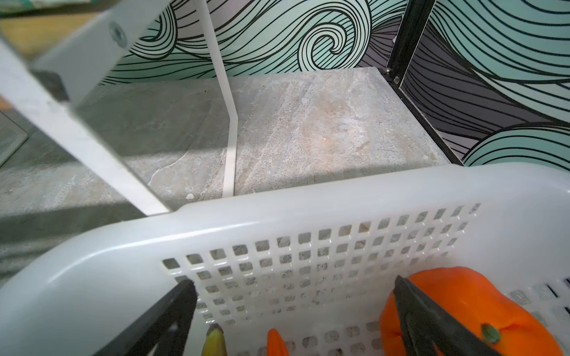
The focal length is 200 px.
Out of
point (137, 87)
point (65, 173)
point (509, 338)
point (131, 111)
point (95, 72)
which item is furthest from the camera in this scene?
point (137, 87)

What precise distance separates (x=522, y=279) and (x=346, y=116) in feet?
0.781

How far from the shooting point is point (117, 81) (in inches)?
15.01

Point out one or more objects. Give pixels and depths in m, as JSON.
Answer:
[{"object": "orange vegetable", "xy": [462, 296], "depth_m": 0.097}, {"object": "white basket", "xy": [278, 222], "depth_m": 0.089}]

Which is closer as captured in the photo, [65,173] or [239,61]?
[65,173]

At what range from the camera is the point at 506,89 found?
0.816ft

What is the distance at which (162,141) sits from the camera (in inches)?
10.62

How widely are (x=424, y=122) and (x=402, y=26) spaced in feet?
0.573

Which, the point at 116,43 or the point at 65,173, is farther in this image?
the point at 65,173

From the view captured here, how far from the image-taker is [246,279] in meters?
0.114

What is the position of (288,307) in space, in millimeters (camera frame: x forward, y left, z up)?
(137, 3, -85)

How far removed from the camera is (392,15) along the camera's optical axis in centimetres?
36.6

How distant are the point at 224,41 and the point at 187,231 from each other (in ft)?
1.251

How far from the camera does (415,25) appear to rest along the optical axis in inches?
14.32

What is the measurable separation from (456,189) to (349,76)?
32.5cm

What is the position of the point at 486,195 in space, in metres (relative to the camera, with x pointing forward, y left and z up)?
(0.100, -0.097, -0.010)

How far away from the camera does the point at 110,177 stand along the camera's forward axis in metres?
0.074

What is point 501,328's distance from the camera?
89 millimetres
